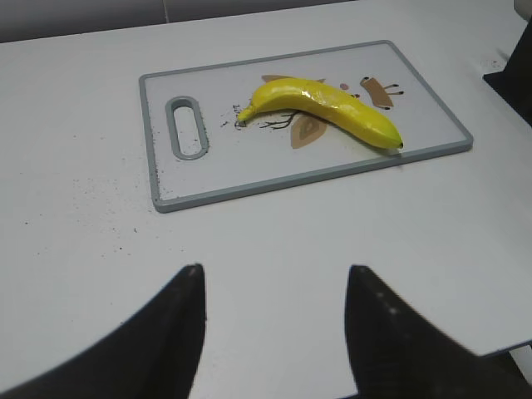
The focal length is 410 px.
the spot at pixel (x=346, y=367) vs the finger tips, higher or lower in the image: lower
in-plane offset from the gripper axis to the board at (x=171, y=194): 4.1 inches left and 3.3 inches down
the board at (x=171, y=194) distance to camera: 16.7 inches
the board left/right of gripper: left
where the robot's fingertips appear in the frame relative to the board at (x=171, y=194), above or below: below
